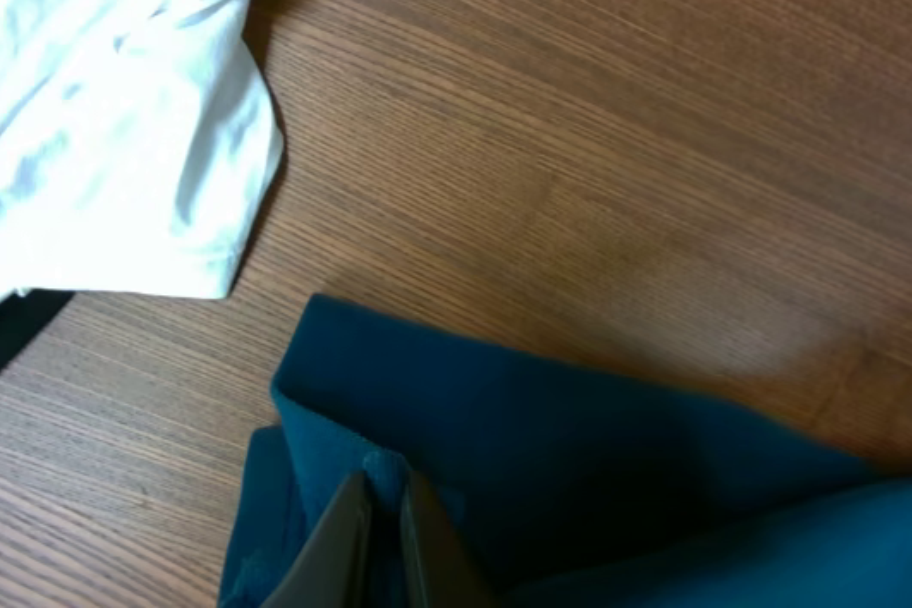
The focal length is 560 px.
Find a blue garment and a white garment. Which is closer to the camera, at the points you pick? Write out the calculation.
Blue garment: at (638, 497), depth ≈ 24.3 cm
White garment: at (60, 136), depth ≈ 18.1 cm
Compare the depths: 18.1 < 24.3
Closer to the camera: white garment
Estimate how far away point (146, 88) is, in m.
0.181
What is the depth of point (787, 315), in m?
0.242
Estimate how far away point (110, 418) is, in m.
0.236
